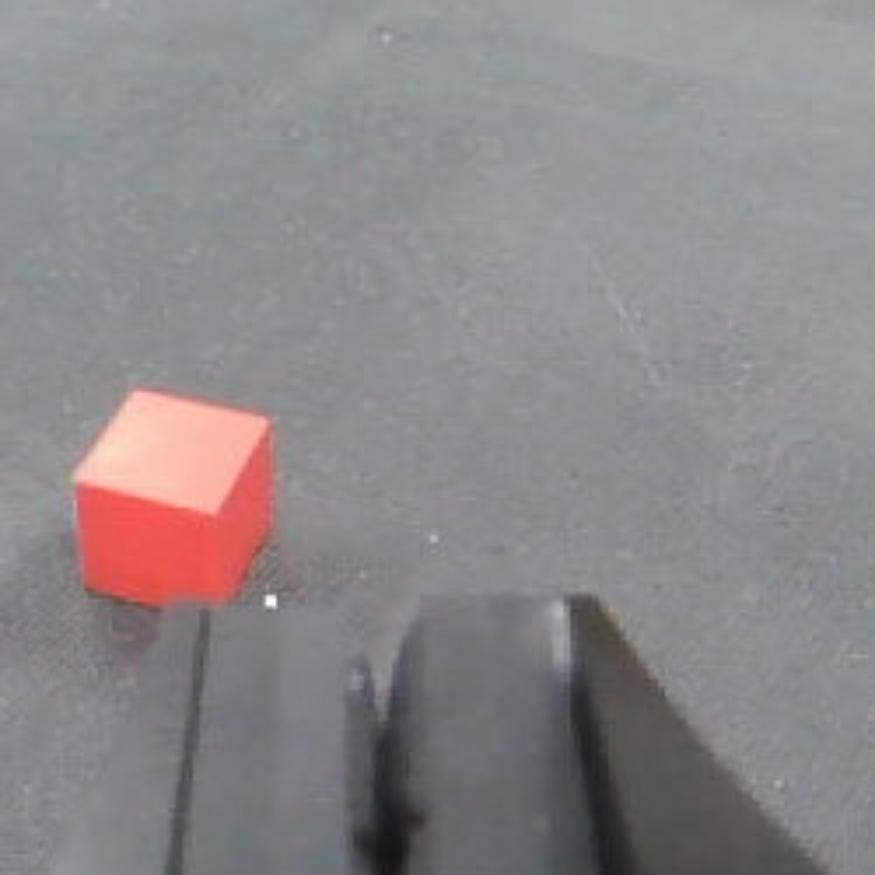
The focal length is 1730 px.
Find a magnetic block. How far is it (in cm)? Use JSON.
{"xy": [173, 488], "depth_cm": 38.8}
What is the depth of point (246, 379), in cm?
47.6
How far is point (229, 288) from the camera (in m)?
0.510
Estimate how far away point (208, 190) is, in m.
0.554
